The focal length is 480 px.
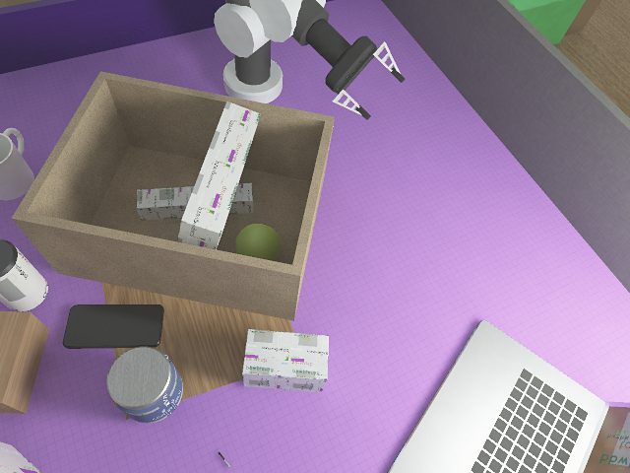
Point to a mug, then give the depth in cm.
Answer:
(13,167), 81.9 cm

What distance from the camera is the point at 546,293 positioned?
863 mm

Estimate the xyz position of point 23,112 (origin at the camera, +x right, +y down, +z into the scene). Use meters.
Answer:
(-0.585, -0.247, 0.965)

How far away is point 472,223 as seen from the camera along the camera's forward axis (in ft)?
3.039

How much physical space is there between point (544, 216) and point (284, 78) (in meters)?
0.623

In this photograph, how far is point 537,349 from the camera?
807 millimetres

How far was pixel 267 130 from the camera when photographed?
838 mm

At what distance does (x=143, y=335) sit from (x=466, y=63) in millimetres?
860

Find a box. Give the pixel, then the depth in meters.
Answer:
(285, 361), 0.681 meters

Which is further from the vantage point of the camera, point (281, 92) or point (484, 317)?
point (281, 92)

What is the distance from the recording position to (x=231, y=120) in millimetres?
758

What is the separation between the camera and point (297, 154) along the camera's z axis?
2.877ft

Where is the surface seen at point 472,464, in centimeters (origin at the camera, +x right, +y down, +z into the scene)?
(22.8, 32.9, 69.5)

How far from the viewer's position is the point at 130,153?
36.78 inches

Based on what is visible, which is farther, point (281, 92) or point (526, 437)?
point (281, 92)

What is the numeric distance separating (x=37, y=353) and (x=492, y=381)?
2.283ft

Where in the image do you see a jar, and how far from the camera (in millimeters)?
(145, 384), 630 millimeters

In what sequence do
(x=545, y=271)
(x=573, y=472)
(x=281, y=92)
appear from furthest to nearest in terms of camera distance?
(x=281, y=92) > (x=545, y=271) > (x=573, y=472)

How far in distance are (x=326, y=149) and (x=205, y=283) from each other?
28.1 centimetres

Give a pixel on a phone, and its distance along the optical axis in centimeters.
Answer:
[113, 326], 75.3 centimeters

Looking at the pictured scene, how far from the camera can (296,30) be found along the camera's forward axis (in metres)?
0.855
